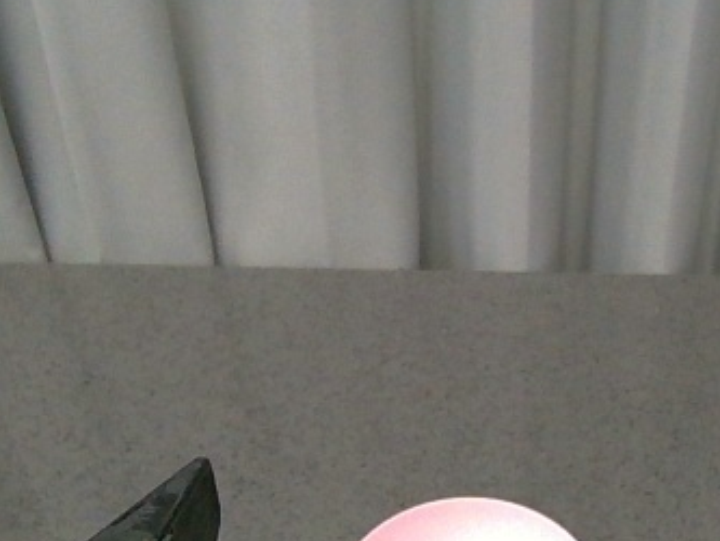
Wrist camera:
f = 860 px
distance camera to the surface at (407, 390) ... 58.6cm
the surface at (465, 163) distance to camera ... 69.5cm
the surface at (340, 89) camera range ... 64.9cm
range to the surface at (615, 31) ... 64.2cm
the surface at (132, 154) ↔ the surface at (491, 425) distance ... 35.9cm
